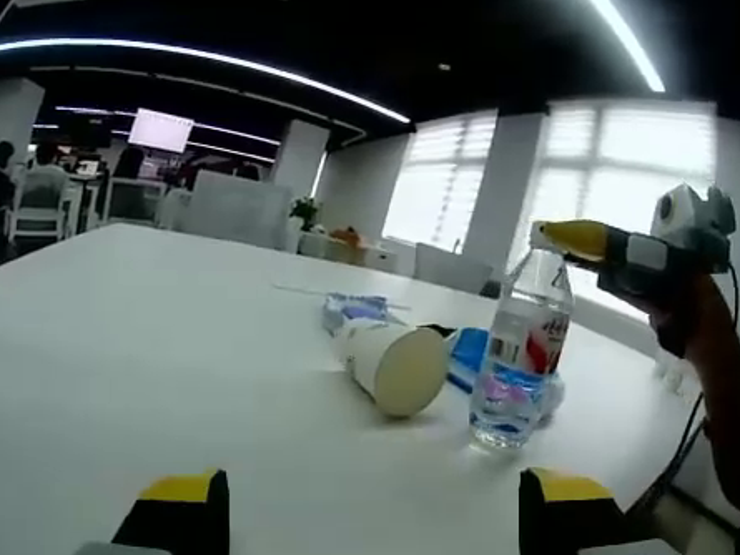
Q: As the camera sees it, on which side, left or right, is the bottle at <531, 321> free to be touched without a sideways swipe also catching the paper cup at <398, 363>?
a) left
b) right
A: b
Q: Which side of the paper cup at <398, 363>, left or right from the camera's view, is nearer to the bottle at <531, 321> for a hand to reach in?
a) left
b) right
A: b
